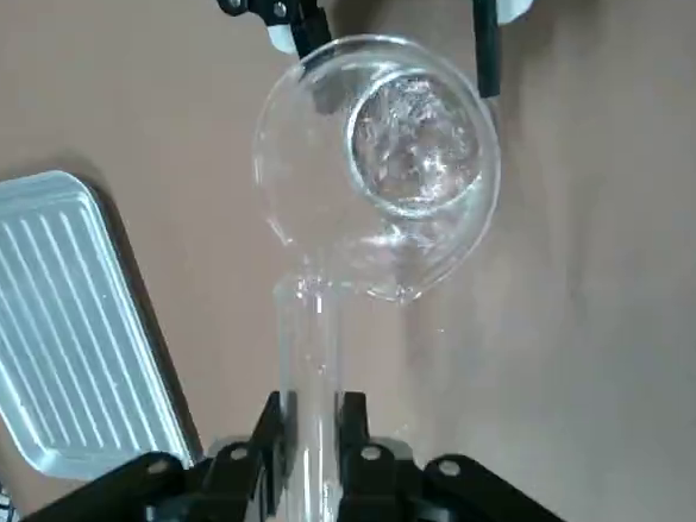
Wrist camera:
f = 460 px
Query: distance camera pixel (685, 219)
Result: 20.5 centimeters.
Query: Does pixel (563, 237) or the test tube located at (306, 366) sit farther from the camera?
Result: Pixel (563, 237).
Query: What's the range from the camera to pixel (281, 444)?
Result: 12.6 centimeters.
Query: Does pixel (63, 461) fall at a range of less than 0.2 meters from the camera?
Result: No.
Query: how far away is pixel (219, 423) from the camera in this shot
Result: 33.9 centimeters.
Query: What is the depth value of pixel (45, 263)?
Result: 32.8 centimeters.
